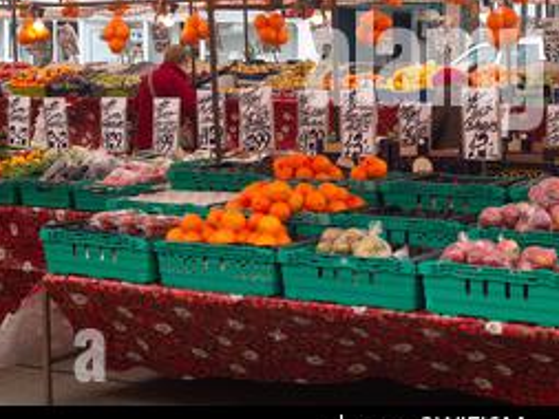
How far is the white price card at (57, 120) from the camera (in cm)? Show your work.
Opposite edges: (55, 97), (57, 149)
Physical size ≈ 35.7 cm
Size in pixels = √((57 - 55)² + (149 - 97)²) = 52 px
Focal length ≈ 1160 px
Depth = focal length · physical size / size in pixels = 1160 · 35.7 / 52 = 796.4 cm
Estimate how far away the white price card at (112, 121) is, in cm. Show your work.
Opposite edges: (114, 97), (115, 153)
Physical size ≈ 39.0 cm
Size in pixels = √((115 - 114)² + (153 - 97)²) = 56 px
Depth = focal length · physical size / size in pixels = 1160 · 39.0 / 56 = 807.9 cm
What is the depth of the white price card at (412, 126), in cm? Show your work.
Opposite edges: (414, 102), (414, 147)
Physical size ≈ 29.0 cm
Size in pixels = 147 - 102 = 45 px
Depth = focal length · physical size / size in pixels = 1160 · 29.0 / 45 = 747.6 cm
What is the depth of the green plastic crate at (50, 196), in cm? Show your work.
Opposite edges: (19, 192), (74, 197)
Physical size ≈ 30.8 cm
Size in pixels = √((74 - 19)² + (197 - 192)²) = 55 px
Depth = focal length · physical size / size in pixels = 1160 · 30.8 / 55 = 649.6 cm
